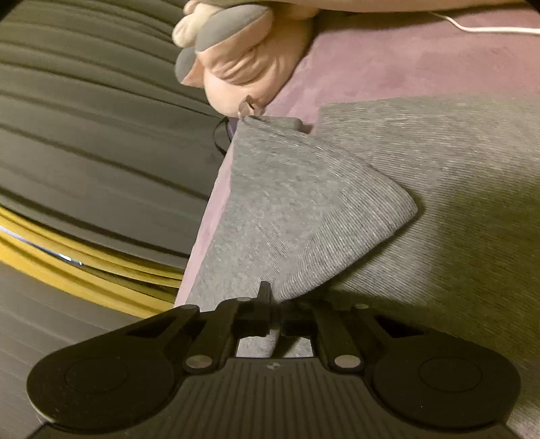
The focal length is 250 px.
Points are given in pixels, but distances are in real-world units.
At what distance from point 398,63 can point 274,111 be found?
0.191m

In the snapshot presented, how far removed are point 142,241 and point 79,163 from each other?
0.450m

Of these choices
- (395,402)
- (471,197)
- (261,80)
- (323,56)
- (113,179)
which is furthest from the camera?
(113,179)

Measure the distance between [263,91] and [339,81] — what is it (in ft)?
0.481

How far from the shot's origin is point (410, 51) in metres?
0.131

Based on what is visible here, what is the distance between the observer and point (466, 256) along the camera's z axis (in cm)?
8.2

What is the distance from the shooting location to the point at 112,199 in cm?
85.9

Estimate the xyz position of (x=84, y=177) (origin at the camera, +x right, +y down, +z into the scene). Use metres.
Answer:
(-0.783, -0.218, 0.783)

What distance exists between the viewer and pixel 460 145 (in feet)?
0.298

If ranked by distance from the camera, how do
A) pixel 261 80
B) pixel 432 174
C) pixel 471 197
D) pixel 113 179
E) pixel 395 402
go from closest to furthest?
pixel 395 402 < pixel 471 197 < pixel 432 174 < pixel 261 80 < pixel 113 179

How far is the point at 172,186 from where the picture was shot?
39.31 inches

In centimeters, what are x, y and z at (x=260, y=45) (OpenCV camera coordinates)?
(-1.9, -24.6, 26.3)

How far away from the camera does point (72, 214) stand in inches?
30.29

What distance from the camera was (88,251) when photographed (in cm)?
80.7

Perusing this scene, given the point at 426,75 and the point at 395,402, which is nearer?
the point at 395,402

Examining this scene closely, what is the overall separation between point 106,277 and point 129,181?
0.418 meters

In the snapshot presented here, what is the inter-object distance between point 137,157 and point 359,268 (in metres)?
1.064

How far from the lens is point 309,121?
0.737 ft

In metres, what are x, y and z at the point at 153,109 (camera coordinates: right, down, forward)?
(-0.544, -0.541, 0.919)

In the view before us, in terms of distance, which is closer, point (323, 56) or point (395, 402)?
point (395, 402)

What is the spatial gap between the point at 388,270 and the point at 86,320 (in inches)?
46.08

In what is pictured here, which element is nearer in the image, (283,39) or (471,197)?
(471,197)

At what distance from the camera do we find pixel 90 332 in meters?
0.798
